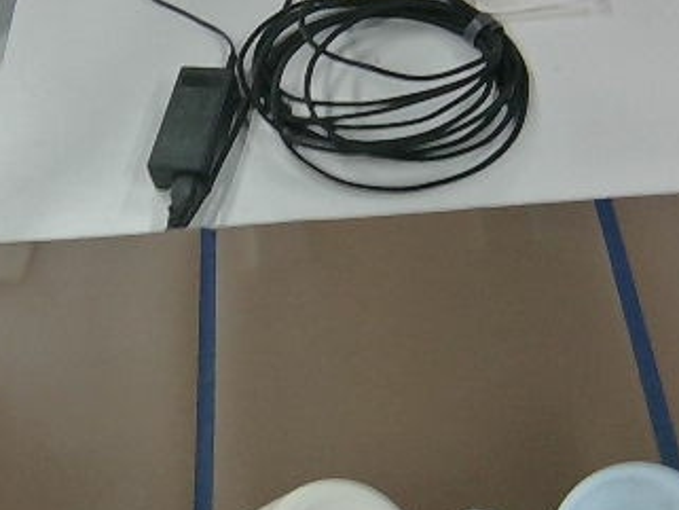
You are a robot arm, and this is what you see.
The depth of the spot at 470,24 is 780 millimetres.
The image puts the spot at 673,360 at a depth of 532 millimetres.
In the depth comparison of the spot at 37,407 and the spot at 28,130, the closer one is the spot at 37,407.
